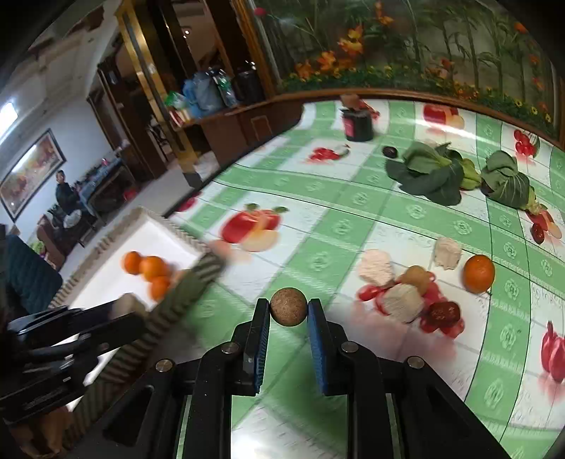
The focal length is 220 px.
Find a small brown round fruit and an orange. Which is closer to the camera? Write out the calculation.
Small brown round fruit: at (289, 308), depth: about 11.4 cm
Orange: at (132, 258), depth: about 24.0 cm
Depths: 11.4 < 24.0
Closer to the camera: small brown round fruit
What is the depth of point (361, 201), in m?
0.24
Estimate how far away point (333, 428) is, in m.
0.11
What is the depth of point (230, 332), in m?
0.18
